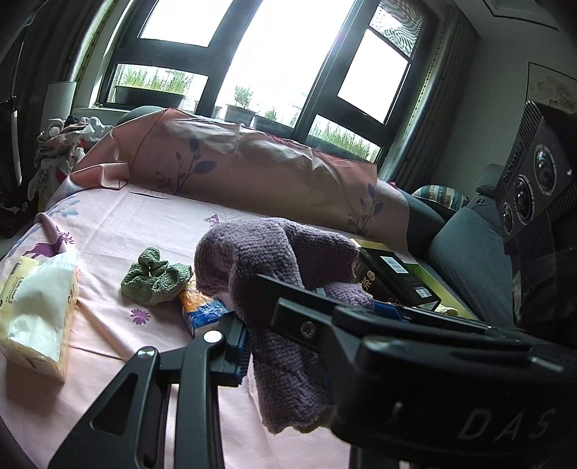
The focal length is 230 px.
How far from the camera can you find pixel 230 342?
0.246 ft

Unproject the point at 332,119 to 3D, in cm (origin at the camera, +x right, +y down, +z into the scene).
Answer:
(27.2, -71.7, 125.8)

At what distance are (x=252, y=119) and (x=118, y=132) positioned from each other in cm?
94.7

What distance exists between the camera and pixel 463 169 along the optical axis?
1133mm

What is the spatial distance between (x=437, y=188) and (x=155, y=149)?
1.32 m

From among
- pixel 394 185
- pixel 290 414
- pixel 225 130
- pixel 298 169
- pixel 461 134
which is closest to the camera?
pixel 290 414

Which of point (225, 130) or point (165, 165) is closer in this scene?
point (165, 165)

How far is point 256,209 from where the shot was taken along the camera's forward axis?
0.61 meters

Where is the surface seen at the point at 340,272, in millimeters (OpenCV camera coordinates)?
(33, 23, 137)

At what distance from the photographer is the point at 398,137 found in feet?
4.46

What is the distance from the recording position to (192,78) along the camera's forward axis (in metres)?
0.94

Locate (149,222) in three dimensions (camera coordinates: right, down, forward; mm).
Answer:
(-261, -24, 369)

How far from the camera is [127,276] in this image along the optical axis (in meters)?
0.22

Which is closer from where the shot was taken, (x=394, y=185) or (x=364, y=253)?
(x=364, y=253)

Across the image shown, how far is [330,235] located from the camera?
137 millimetres

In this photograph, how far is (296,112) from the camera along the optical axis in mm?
1245

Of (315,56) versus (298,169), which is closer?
(298,169)

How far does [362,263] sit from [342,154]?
4.416ft

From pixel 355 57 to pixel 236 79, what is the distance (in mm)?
748

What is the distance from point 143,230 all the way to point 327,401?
1.271 feet

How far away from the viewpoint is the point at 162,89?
3.030 feet

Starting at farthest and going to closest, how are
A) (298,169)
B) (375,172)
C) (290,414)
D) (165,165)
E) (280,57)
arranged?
(280,57) > (375,172) > (298,169) > (165,165) > (290,414)

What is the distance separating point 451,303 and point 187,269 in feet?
1.76
